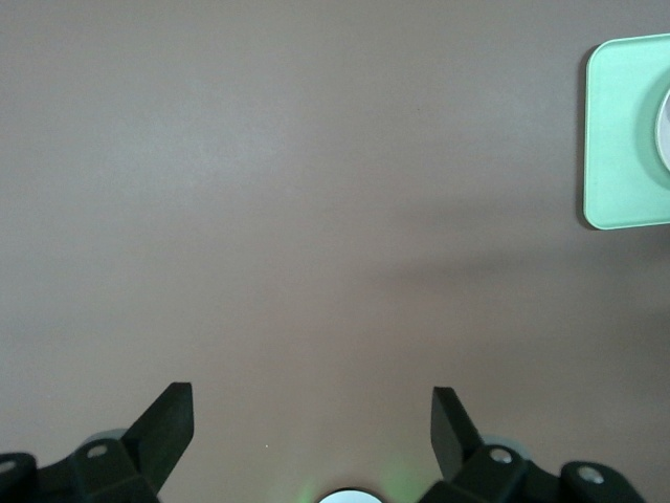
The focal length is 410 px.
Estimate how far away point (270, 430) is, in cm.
67.9
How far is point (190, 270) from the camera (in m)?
0.625
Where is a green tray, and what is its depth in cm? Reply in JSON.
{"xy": [626, 177], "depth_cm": 60.2}
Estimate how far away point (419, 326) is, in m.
0.645
